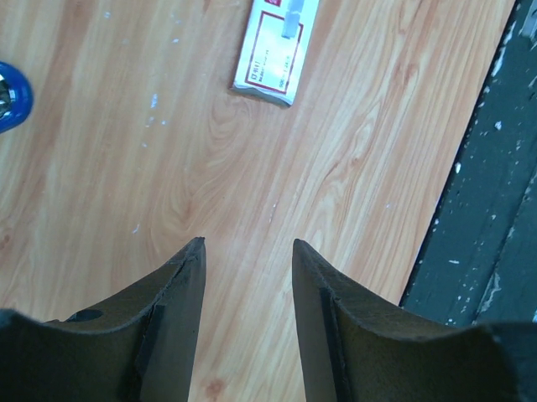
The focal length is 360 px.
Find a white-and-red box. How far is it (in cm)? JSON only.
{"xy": [275, 42], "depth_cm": 21.6}
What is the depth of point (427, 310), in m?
0.277
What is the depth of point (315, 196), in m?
0.247
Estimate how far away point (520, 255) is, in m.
0.281
